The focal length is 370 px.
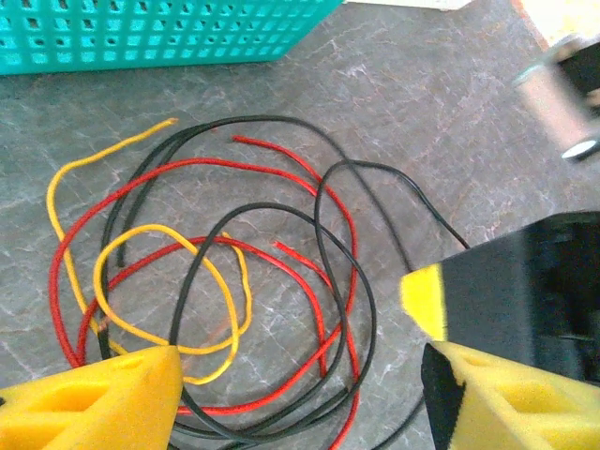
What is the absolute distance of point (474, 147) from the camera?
340 millimetres

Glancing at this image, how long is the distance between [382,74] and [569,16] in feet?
1.295

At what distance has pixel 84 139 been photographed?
0.191 meters

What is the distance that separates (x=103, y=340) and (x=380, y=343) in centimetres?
15.0

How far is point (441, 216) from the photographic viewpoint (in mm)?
286

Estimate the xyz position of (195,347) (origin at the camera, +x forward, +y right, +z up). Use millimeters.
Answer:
(178, -48, -59)

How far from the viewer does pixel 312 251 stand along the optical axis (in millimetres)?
225

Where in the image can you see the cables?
[218, 274]

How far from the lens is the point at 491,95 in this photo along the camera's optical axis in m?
0.389

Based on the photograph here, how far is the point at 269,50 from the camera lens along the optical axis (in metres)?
0.243

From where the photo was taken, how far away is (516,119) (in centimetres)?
39.2

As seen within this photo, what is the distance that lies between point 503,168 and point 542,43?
284mm

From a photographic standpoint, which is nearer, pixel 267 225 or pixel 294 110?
pixel 267 225

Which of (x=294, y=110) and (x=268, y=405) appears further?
(x=294, y=110)

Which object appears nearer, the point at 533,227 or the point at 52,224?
the point at 533,227

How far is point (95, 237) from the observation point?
0.580ft

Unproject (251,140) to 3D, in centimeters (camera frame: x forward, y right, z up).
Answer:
(23.2, -2.8, 5.4)

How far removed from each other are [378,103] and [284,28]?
4.42 inches
